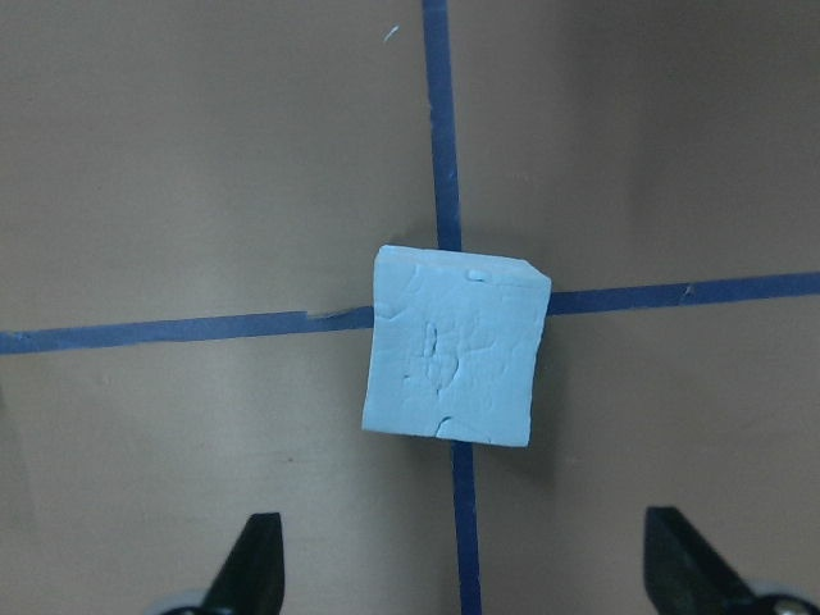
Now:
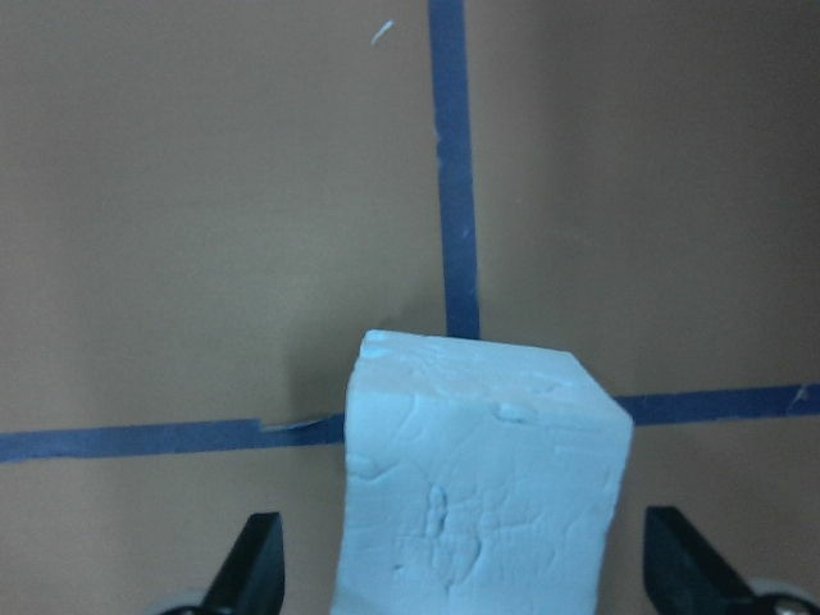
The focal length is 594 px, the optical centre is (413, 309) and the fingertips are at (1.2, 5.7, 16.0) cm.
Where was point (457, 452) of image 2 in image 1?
[443, 301]
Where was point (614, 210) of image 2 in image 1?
[554, 158]
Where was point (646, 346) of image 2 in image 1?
[578, 256]
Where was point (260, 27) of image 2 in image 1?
[308, 30]
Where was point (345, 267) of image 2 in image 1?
[366, 200]
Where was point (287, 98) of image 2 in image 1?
[326, 79]
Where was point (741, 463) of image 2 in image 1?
[648, 339]
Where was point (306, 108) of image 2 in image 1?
[339, 87]
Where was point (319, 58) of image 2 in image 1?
[348, 52]
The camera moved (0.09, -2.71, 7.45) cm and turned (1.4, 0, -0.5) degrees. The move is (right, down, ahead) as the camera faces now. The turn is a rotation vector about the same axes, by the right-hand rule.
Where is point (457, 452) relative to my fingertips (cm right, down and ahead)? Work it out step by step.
Same point in image 1: (443, 301)
Lens distortion: small
Corrected for the turn = (443, 301) rotated by (-1.4, 0, 0.5) degrees = (443, 316)
Parallax in y = 316 - 452 = -136 px
Pixels from centre = 316 - 309 = 7 px
Depth = (focal length × move down - pixels from centre × move ahead) / parallax = (594 × (-2.71) - 7 × 7.45) / (-136) = (-1609.74 - 52.15) / (-136) = -1661.89 / (-136) = 12.2 cm
Right of the camera = (x - centre x) × depth / focal length = (457 - 413) × 12.2 / 594 = 0.9 cm
Down from the camera = (y - centre y) × depth / focal length = (452 - 309) × 12.2 / 594 = 2.9 cm
Offset = (right, down, depth) - fingertips = (0.9, 2.9, 12.2) - (1.2, 5.7, 16.0) = (-0.3, -2.8, -3.8) cm
Between the fingers? no
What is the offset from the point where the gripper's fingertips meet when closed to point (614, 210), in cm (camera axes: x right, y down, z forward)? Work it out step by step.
Same point in image 1: (554, 158)
Lens distortion: small
Corrected for the turn = (554, 158) rotated by (-1.4, 0, 0.5) degrees = (554, 175)
Parallax in x = 554 - 614 = -60 px
Pixels from centre = 554 - 413 = 141 px
Depth = (focal length × move right - pixels from centre × move ahead) / parallax = (594 × 0.09 - 141 × 7.45) / (-60) = (53.46 - 1050.45) / (-60) = -996.99 / (-60) = 16.6 cm
Right of the camera = (x - centre x) × depth / focal length = (614 - 413) × 16.6 / 594 = 5.6 cm
Down from the camera = (y - centre y) × depth / focal length = (210 - 309) × 16.6 / 594 = -2.8 cm
Offset = (right, down, depth) - fingertips = (5.6, -2.8, 16.6) - (1.2, 5.7, 16.0) = (4.4, -8.5, 0.6) cm
Between the fingers? no
